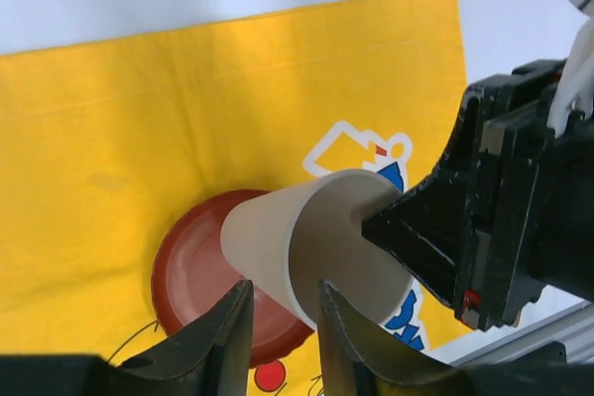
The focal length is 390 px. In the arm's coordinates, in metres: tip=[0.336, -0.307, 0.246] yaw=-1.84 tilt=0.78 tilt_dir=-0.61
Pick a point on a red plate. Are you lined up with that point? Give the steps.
Red plate: at (193, 275)
Where the gripper would land, going straight down: (211, 226)
Error right in the image: about -0.018 m
Error up in the image: about -0.047 m
Image right, in the arm's axes = (cos(yaw), sin(yaw)) = (cos(-1.84), sin(-1.84)) = (-0.266, -0.964)
Image up, in the arm's axes = (-sin(yaw), cos(yaw)) = (0.964, -0.266)
Move = error right * image right + error up * image up = -0.018 * (-0.266, -0.964) + (-0.047) * (0.964, -0.266) = (-0.041, 0.030) m
New position = tip + move = (0.336, -0.307) + (-0.041, 0.030) = (0.295, -0.277) m
Length of the move = sqrt((-0.041)^2 + 0.030^2) = 0.051 m
Lined up (within 0.02 m)? 0.051 >= 0.02, so no
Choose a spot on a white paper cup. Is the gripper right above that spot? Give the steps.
White paper cup: at (291, 220)
Where the gripper would land, going straight down: (211, 226)
Error right in the image: about 0.014 m
Error up in the image: about 0.022 m
Image right, in the arm's axes = (cos(yaw), sin(yaw)) = (cos(-1.84), sin(-1.84)) = (-0.266, -0.964)
Image up, in the arm's axes = (-sin(yaw), cos(yaw)) = (0.964, -0.266)
Move = error right * image right + error up * image up = 0.014 * (-0.266, -0.964) + 0.022 * (0.964, -0.266) = (0.017, -0.019) m
New position = tip + move = (0.336, -0.307) + (0.017, -0.019) = (0.353, -0.326) m
Length of the move = sqrt(0.017^2 + (-0.019)^2) = 0.025 m
Lined up (within 0.02 m)? 0.025 >= 0.02, so no
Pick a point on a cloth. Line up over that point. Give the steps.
Cloth: at (92, 143)
Where the gripper would land, going straight down: (211, 226)
Error right in the image: about -0.097 m
Error up in the image: about 0.074 m
Image right, in the arm's axes = (cos(yaw), sin(yaw)) = (cos(-1.84), sin(-1.84)) = (-0.266, -0.964)
Image up, in the arm's axes = (-sin(yaw), cos(yaw)) = (0.964, -0.266)
Move = error right * image right + error up * image up = -0.097 * (-0.266, -0.964) + 0.074 * (0.964, -0.266) = (0.097, 0.074) m
New position = tip + move = (0.336, -0.307) + (0.097, 0.074) = (0.433, -0.233) m
Length of the move = sqrt(0.097^2 + 0.074^2) = 0.122 m
Lined up to begin with (within 0.02 m)? 0.122 >= 0.02, so no
